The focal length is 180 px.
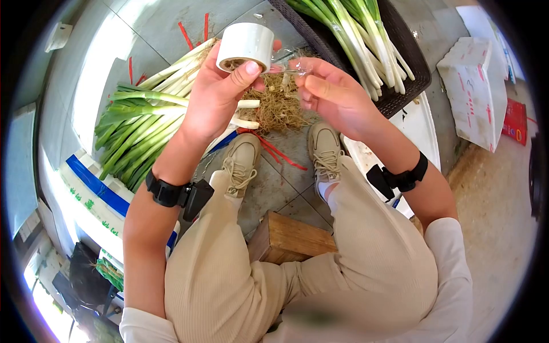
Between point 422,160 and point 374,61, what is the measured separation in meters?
0.440

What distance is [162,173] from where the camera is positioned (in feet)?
0.680

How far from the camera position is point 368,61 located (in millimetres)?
389

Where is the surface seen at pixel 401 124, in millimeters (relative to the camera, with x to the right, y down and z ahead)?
(497, -208, 537)

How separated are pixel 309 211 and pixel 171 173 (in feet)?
1.822

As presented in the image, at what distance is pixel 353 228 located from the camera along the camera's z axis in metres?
0.299

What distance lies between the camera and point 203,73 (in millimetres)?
170

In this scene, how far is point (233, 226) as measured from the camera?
0.352m

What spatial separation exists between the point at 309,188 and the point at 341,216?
28.4cm

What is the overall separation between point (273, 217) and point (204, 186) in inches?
15.85

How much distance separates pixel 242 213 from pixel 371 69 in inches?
27.27

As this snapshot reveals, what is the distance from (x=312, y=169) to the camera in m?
0.607

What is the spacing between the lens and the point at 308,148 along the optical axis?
0.560 m

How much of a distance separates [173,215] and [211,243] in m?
0.077

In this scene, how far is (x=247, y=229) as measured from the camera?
0.704m

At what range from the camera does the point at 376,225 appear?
0.815 feet

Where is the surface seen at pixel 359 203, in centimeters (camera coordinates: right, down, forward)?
(16.6, 4.9, 31.5)

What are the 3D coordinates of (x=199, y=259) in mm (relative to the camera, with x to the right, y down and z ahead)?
(-105, 115, 212)
